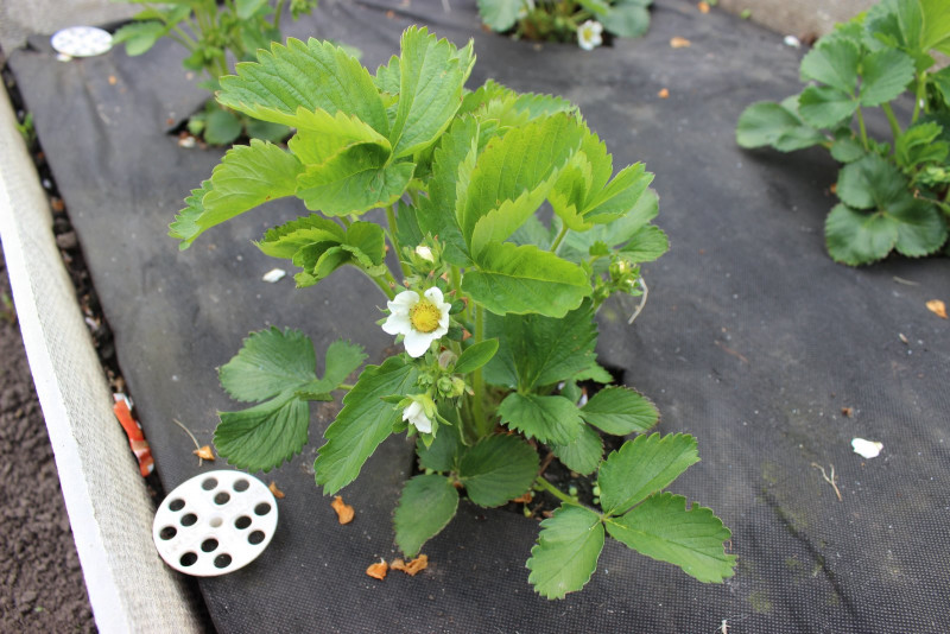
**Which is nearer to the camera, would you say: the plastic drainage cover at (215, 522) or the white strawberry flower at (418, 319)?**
white strawberry flower

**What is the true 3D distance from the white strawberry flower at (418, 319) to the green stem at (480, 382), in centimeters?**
7.8

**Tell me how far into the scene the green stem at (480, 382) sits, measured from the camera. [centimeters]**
42.0

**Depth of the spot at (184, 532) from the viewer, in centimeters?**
45.7

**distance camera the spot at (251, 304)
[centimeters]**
59.1

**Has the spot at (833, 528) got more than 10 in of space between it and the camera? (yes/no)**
yes

